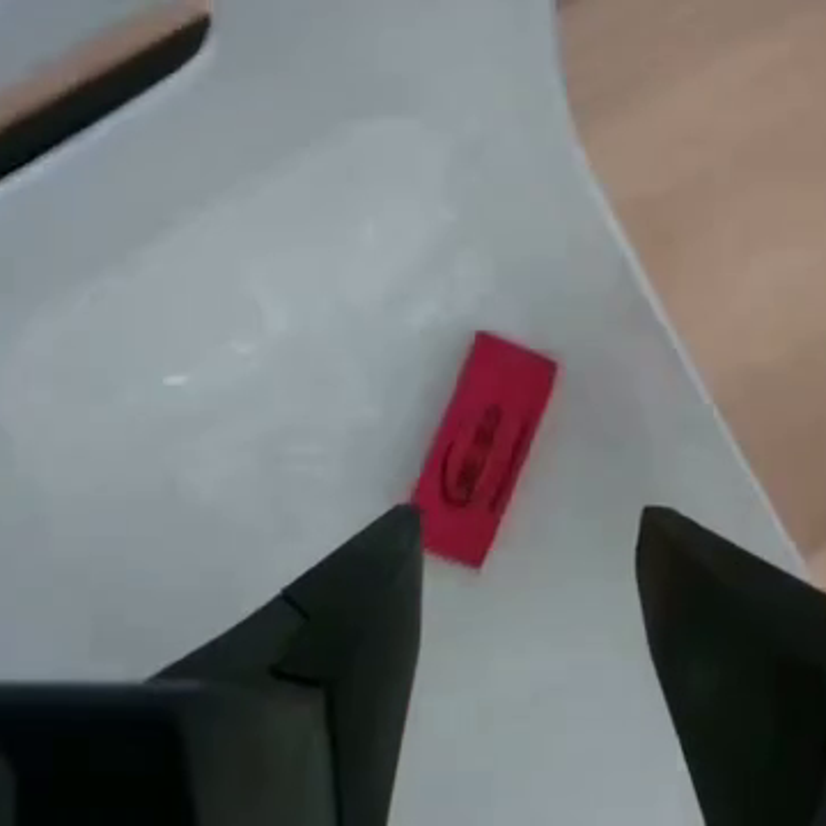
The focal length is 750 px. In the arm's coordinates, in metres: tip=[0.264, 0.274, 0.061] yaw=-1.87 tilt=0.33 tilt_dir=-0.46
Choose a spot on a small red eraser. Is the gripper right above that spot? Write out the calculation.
Small red eraser: pixel (505, 386)
Spot straight below the gripper: (497, 500)
Error right in the picture ≈ 0.002 m
Error up in the picture ≈ 0.026 m
Picture right, in the arm's axes = (cos(yaw), sin(yaw)) = (cos(-1.87), sin(-1.87)) = (-0.295, -0.956)
Picture up, in the arm's axes = (-sin(yaw), cos(yaw)) = (0.956, -0.295)
Move = error right × picture right + error up × picture up = 0.002 × (-0.295, -0.956) + 0.026 × (0.956, -0.295) = (0.024, -0.010) m
Goal = tip + move = (0.264, 0.274) + (0.024, -0.010) = (0.288, 0.264) m
Distance to move = √(0.024² + (-0.010)²) = 0.026 m
Lined up (within 0.02 m)? 0.026 ≥ 0.02, so no
